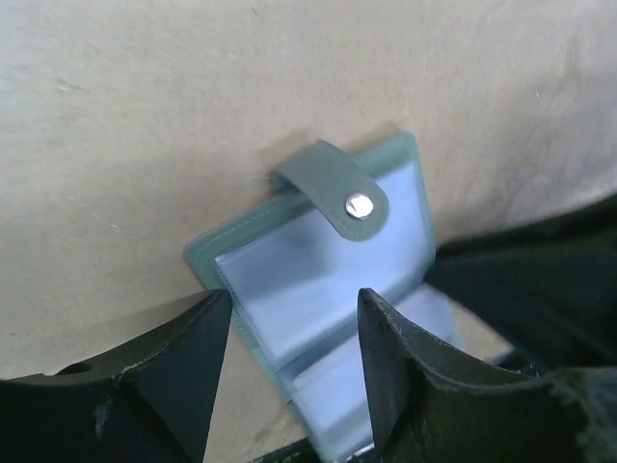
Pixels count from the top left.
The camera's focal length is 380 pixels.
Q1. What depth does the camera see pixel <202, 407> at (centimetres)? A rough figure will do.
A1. 11 centimetres

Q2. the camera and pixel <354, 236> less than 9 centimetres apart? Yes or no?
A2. no

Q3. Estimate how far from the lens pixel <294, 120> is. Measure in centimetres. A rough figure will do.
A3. 14 centimetres

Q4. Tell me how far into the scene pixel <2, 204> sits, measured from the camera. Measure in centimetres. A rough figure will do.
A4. 11 centimetres

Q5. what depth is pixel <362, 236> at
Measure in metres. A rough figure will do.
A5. 0.13 metres

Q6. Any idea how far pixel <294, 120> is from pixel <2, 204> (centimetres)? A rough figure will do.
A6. 10 centimetres

